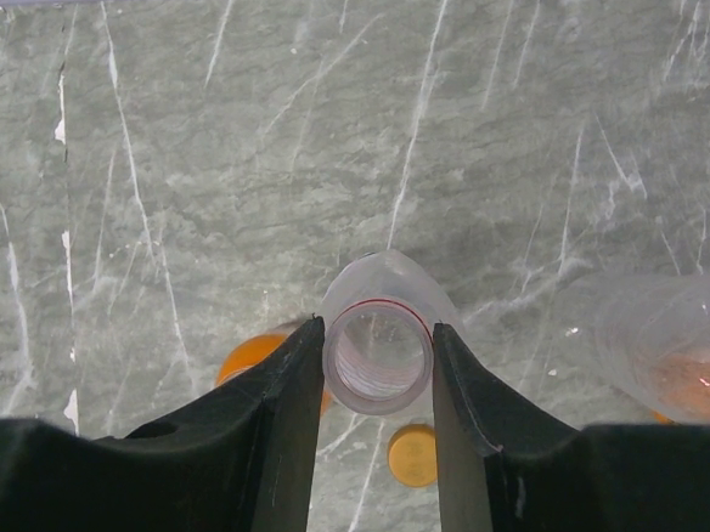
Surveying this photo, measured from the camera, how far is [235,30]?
1.216 feet

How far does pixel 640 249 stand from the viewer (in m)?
0.344

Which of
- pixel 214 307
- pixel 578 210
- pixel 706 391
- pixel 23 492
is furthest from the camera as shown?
pixel 214 307

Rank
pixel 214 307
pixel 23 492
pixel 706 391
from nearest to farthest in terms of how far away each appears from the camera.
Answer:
1. pixel 23 492
2. pixel 706 391
3. pixel 214 307

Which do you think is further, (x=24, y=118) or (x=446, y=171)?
(x=24, y=118)

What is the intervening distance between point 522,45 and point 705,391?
0.260 metres

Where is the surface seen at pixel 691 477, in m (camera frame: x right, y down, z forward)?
(0.021, 0.013, 0.030)

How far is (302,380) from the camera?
112mm

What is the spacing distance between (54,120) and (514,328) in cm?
35.2

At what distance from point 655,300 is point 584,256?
0.130 meters

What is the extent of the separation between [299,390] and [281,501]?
0.022 meters

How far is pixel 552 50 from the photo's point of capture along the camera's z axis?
1.144ft

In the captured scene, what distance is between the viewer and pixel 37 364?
38.8 centimetres

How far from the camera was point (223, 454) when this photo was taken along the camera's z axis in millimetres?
65

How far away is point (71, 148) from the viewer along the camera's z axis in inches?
15.10

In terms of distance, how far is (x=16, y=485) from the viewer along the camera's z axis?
0.036 meters

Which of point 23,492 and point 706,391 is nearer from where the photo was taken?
point 23,492

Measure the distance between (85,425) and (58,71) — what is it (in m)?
0.249

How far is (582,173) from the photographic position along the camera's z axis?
1.140 feet

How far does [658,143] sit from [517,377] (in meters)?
0.186

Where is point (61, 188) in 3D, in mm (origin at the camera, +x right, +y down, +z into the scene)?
(-204, -54, 385)

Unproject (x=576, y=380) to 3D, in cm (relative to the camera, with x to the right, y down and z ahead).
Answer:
(15.2, 7.9, 34.9)

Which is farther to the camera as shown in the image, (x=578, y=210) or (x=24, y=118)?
(x=24, y=118)
